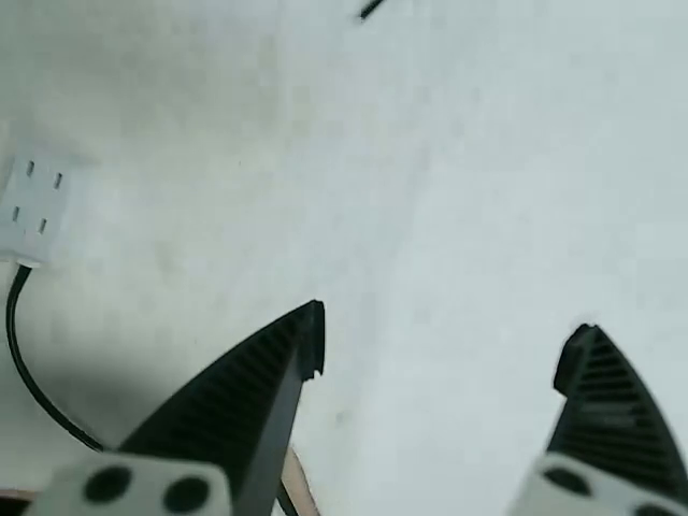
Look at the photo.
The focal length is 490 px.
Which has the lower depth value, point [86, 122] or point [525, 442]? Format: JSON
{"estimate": "point [86, 122]"}
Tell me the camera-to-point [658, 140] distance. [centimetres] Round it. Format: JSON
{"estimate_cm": 25}
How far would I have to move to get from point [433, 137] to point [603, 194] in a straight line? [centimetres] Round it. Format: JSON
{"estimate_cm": 9}
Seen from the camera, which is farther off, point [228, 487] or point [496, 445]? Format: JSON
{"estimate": "point [496, 445]"}
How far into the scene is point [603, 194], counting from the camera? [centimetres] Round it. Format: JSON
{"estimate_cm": 25}
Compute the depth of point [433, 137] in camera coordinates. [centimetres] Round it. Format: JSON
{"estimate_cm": 24}
